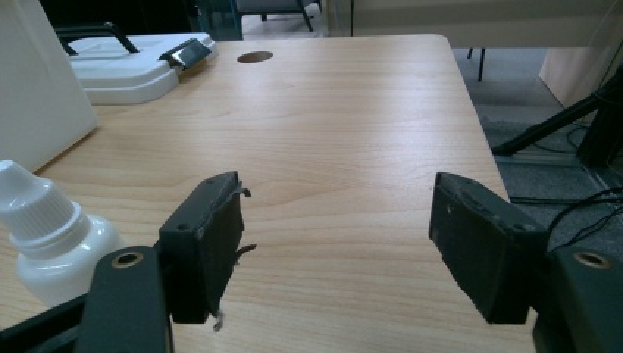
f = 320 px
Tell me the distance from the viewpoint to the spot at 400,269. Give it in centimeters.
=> 14.7cm
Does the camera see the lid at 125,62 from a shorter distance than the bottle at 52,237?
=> No
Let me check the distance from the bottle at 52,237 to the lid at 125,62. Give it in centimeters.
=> 32.8cm
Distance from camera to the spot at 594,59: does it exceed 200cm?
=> No
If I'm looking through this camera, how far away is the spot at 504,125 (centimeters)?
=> 128.5cm
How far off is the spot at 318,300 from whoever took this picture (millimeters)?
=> 138mm
